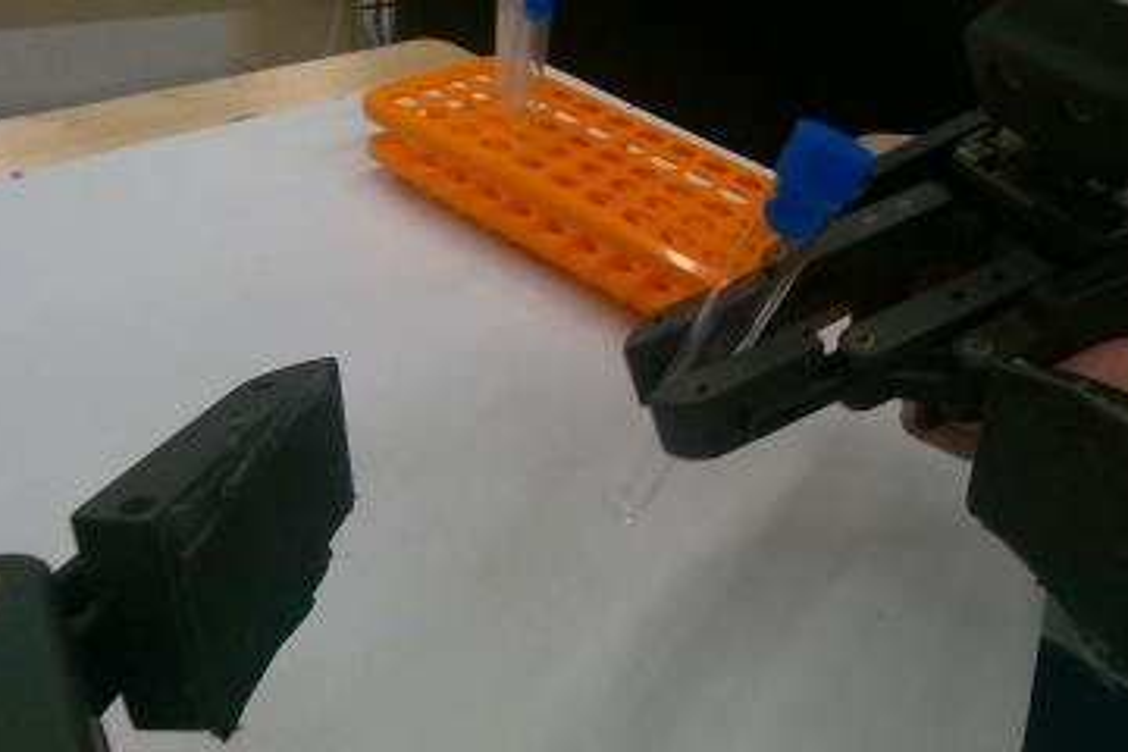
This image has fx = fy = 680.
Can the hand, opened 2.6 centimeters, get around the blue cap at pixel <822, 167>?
yes
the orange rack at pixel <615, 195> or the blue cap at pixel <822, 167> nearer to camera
the blue cap
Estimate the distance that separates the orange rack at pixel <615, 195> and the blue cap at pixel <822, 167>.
22.2 centimeters
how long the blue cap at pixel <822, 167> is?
2.2 centimeters
